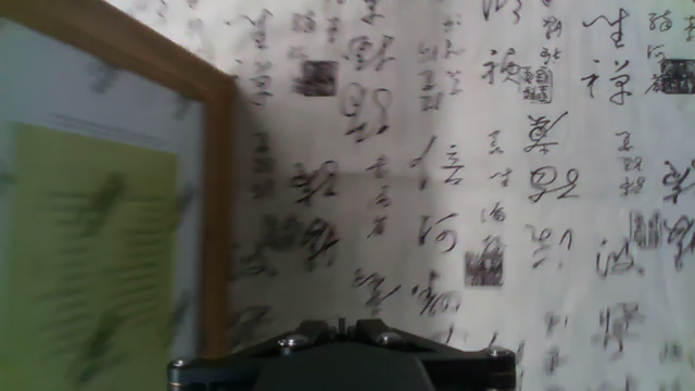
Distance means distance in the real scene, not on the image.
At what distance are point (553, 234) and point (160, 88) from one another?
1.074ft

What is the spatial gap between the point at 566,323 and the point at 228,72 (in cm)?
35.4

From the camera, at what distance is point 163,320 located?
336 millimetres

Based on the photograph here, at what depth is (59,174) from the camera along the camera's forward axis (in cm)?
25.2

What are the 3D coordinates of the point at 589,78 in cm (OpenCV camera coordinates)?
(20.5, -9.7, 42.4)

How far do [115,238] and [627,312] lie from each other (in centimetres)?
39.2

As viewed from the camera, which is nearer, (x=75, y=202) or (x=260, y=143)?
(x=75, y=202)

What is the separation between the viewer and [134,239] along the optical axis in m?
0.309

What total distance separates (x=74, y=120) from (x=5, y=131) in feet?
0.143

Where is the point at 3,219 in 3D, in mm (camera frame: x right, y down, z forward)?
(-155, 13, 219)

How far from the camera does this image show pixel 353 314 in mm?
407

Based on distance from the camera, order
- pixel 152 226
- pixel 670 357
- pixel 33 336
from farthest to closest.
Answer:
1. pixel 670 357
2. pixel 152 226
3. pixel 33 336

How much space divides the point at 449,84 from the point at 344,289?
0.196 metres

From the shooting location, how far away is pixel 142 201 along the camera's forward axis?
1.041 ft

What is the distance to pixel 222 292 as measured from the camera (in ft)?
1.316

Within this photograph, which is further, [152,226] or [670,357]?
[670,357]

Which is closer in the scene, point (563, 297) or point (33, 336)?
point (33, 336)

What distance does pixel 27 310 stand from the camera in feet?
0.757

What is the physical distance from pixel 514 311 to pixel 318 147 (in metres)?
0.213

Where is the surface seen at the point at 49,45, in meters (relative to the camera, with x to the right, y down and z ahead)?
(-0.151, -0.073, 0.247)

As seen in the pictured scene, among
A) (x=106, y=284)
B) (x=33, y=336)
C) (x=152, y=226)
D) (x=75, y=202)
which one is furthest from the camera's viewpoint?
(x=152, y=226)

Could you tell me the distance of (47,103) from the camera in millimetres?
245

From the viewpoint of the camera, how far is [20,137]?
22.9cm
